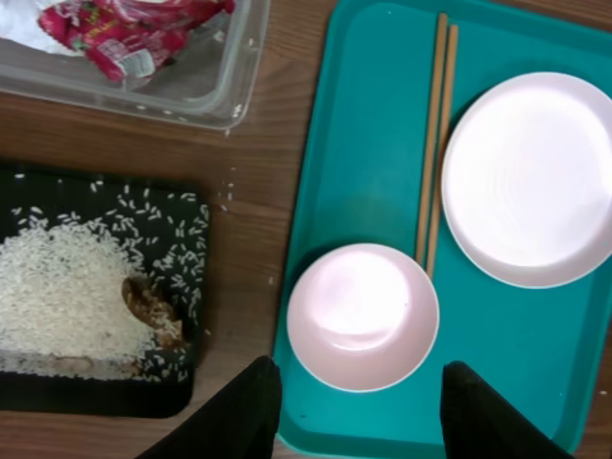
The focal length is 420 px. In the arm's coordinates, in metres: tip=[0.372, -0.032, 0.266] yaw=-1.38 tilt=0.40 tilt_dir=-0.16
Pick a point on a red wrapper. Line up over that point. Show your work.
Red wrapper: pixel (120, 31)
Where the gripper would land: (318, 244)
Offset right in the picture ≈ -0.132 m
Offset up in the picture ≈ 0.150 m
Picture right, in the arm's axes = (cos(yaw), sin(yaw)) = (cos(-1.38), sin(-1.38)) = (0.190, -0.982)
Picture up, in the arm's axes = (-sin(yaw), cos(yaw)) = (0.982, 0.190)
Move = offset right × picture right + offset up × picture up = -0.132 × (0.190, -0.982) + 0.150 × (0.982, 0.190) = (0.122, 0.158) m
Goal = tip + move = (0.372, -0.032) + (0.122, 0.158) = (0.494, 0.126) m
Distance to move = √(0.122² + 0.158²) = 0.200 m
Lined up already (within 0.02 m)? 0.200 ≥ 0.02, so no
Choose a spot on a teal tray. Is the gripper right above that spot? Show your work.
Teal tray: pixel (362, 152)
Where the gripper would land: (318, 244)
Offset right in the picture ≈ 0.038 m
Offset up in the picture ≈ 0.078 m
Picture right, in the arm's axes = (cos(yaw), sin(yaw)) = (cos(-1.38), sin(-1.38)) = (0.190, -0.982)
Picture up, in the arm's axes = (-sin(yaw), cos(yaw)) = (0.982, 0.190)
Move = offset right × picture right + offset up × picture up = 0.038 × (0.190, -0.982) + 0.078 × (0.982, 0.190) = (0.084, -0.022) m
Goal = tip + move = (0.372, -0.032) + (0.084, -0.022) = (0.456, -0.054) m
Distance to move = √(0.084² + (-0.022)²) = 0.087 m
Lined up (within 0.02 m)? 0.087 ≥ 0.02, so no
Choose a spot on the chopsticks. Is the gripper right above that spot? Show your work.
Chopsticks: pixel (436, 128)
Where the gripper would land: (318, 244)
Offset right in the picture ≈ 0.102 m
Offset up in the picture ≈ 0.100 m
Picture right, in the arm's axes = (cos(yaw), sin(yaw)) = (cos(-1.38), sin(-1.38)) = (0.190, -0.982)
Picture up, in the arm's axes = (-sin(yaw), cos(yaw)) = (0.982, 0.190)
Move = offset right × picture right + offset up × picture up = 0.102 × (0.190, -0.982) + 0.100 × (0.982, 0.190) = (0.118, -0.081) m
Goal = tip + move = (0.372, -0.032) + (0.118, -0.081) = (0.490, -0.113) m
Distance to move = √(0.118² + (-0.081)²) = 0.143 m
Lined up (within 0.02 m)? 0.143 ≥ 0.02, so no
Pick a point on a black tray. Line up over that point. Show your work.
Black tray: pixel (81, 192)
Where the gripper would land: (318, 244)
Offset right in the picture ≈ -0.190 m
Offset up in the picture ≈ 0.044 m
Picture right, in the arm's axes = (cos(yaw), sin(yaw)) = (cos(-1.38), sin(-1.38)) = (0.190, -0.982)
Picture up, in the arm's axes = (-sin(yaw), cos(yaw)) = (0.982, 0.190)
Move = offset right × picture right + offset up × picture up = -0.190 × (0.190, -0.982) + 0.044 × (0.982, 0.190) = (0.007, 0.195) m
Goal = tip + move = (0.372, -0.032) + (0.007, 0.195) = (0.379, 0.163) m
Distance to move = √(0.007² + 0.195²) = 0.195 m
Lined up already (within 0.02 m)? 0.195 ≥ 0.02, so no
